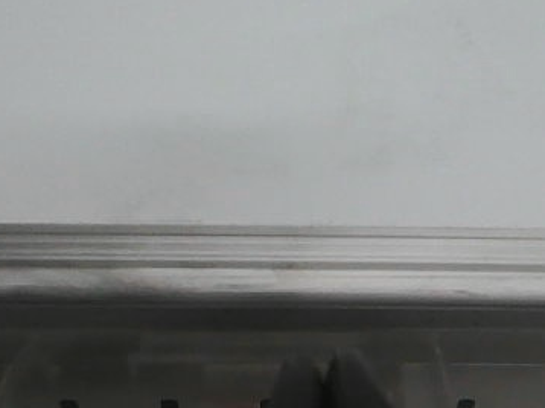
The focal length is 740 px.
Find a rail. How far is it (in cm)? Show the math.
Location: (323, 259)
Opposite edges: (322, 299), (323, 229)
Size in pixels = √((323 − 322)² + (299 − 229)²) = 70 px
True size ≈ 1.8 cm
Distance from the camera = focal length × true size / size in pixels = 740 × 1.8 / 70 = 19.0 cm
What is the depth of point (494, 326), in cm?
20.3
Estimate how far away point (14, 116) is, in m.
0.20
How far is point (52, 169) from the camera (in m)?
0.20
